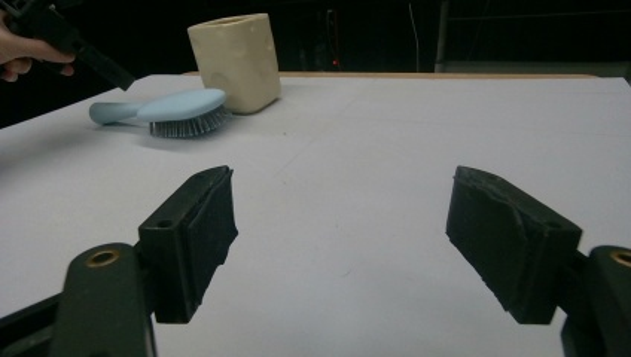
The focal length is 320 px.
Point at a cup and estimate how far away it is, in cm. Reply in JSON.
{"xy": [231, 40], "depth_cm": 36.3}
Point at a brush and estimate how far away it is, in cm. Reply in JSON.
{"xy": [186, 113], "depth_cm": 33.8}
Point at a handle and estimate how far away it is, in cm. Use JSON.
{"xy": [107, 113], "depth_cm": 42.5}
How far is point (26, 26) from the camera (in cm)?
33.4
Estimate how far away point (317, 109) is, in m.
0.401
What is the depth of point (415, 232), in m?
0.201
